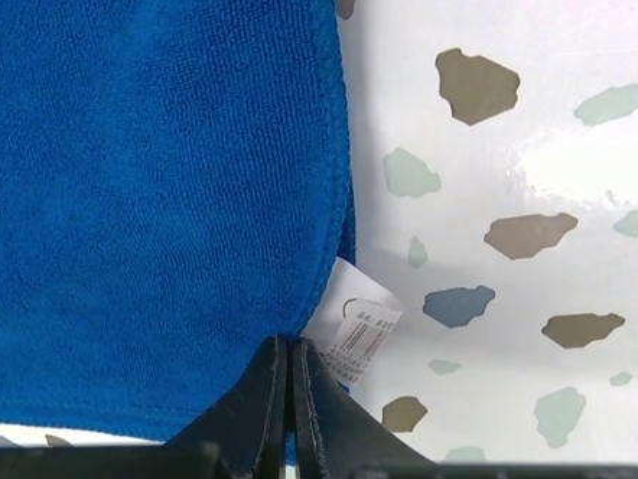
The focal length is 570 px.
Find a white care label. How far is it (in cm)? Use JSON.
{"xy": [357, 315], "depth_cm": 15.4}
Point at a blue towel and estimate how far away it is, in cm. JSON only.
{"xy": [87, 195], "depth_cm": 15.6}
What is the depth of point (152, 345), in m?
0.18
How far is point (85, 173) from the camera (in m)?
0.15
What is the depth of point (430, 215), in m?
0.14
